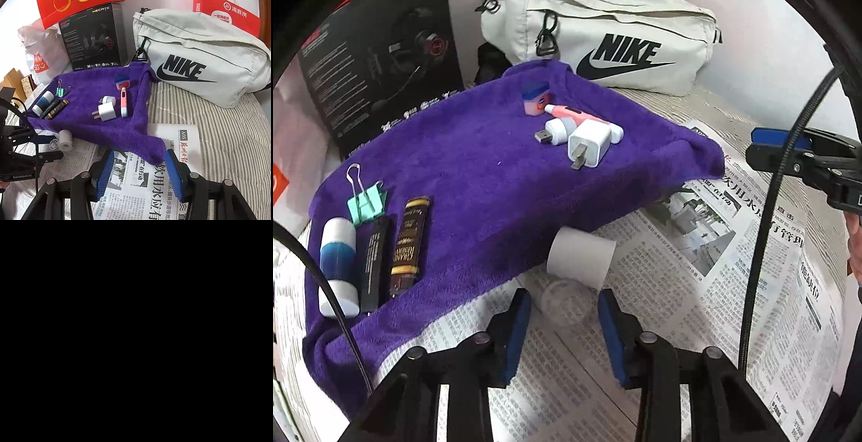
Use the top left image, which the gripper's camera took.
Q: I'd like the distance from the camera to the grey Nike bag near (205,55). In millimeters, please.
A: 194mm
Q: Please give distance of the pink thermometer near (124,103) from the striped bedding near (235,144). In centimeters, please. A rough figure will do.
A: 24cm
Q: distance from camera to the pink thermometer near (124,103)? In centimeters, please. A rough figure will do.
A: 24cm
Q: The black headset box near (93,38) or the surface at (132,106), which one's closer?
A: the surface at (132,106)
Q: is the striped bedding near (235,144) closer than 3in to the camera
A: no
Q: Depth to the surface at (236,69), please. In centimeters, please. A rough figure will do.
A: 16cm
